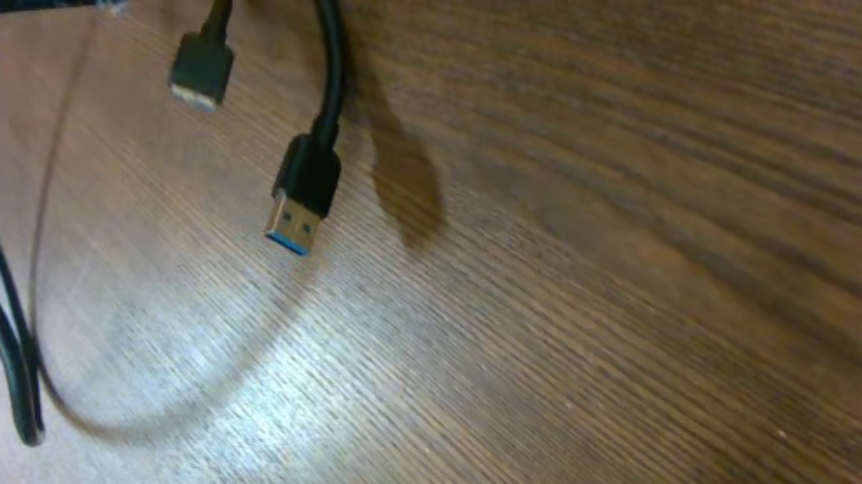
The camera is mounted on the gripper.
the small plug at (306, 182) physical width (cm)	1.6
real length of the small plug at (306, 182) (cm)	3.1
